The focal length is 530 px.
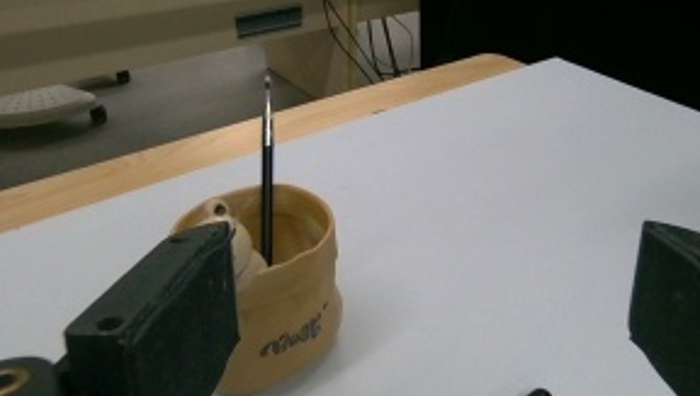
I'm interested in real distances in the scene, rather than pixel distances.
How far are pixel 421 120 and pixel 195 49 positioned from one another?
3.749 ft

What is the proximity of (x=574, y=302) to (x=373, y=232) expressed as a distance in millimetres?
141

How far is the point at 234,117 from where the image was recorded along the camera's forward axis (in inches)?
74.07

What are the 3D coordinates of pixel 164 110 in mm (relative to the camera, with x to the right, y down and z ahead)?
(-655, -308, 1920)

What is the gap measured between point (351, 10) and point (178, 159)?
1349 millimetres

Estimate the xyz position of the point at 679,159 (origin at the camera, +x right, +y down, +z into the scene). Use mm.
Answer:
(294, -35, 454)

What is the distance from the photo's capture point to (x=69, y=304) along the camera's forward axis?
1.039 feet

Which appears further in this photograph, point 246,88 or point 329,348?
point 246,88

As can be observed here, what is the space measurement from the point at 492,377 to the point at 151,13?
4.502ft

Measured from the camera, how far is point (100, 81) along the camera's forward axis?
2.128m

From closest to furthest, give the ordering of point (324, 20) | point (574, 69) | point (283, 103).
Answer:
1. point (574, 69)
2. point (324, 20)
3. point (283, 103)

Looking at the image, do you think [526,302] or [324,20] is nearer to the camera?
[526,302]

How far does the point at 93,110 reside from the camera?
71.34 inches

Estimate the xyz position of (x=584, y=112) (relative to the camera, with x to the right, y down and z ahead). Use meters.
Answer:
(0.241, -0.087, 0.531)

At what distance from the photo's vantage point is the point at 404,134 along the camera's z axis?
0.491 m

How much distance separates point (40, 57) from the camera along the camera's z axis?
1.286 m

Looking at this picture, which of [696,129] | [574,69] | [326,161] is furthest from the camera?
[574,69]

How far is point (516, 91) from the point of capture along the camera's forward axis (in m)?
0.576

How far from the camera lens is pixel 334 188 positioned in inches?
16.44

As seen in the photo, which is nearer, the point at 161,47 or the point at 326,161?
the point at 326,161

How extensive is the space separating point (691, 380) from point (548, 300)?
0.250 meters

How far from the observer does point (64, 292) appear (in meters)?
0.325

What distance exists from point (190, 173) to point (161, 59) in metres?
1.142
